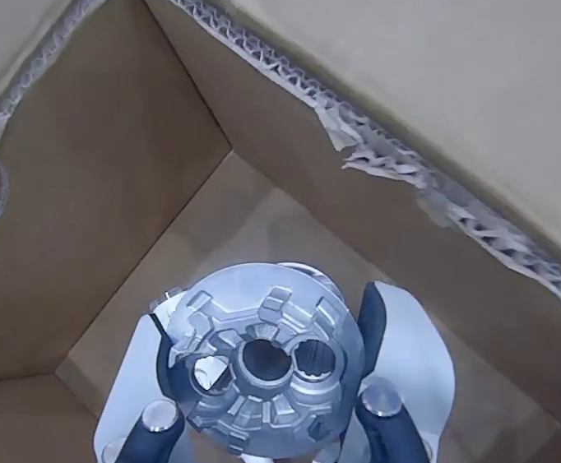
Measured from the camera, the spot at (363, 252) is 25.8 cm away.
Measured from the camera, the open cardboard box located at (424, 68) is 12.1 cm away.
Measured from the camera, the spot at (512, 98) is 11.3 cm away.
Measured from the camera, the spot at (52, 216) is 19.9 cm away.
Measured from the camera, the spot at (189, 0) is 15.0 cm away.
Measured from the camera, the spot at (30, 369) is 25.8 cm away.
